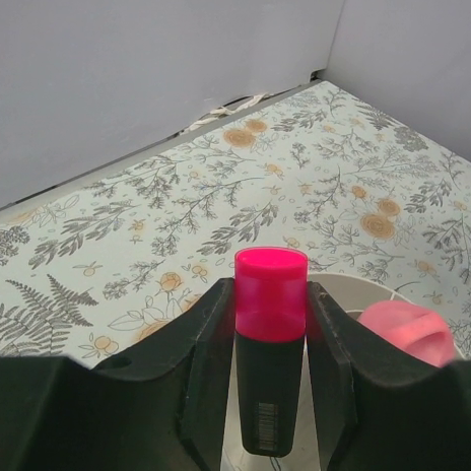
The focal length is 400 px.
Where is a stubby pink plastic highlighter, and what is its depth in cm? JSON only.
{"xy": [271, 273], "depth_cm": 12.8}
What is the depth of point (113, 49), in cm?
37.7
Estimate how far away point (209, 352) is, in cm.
8.5
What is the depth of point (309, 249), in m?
0.395
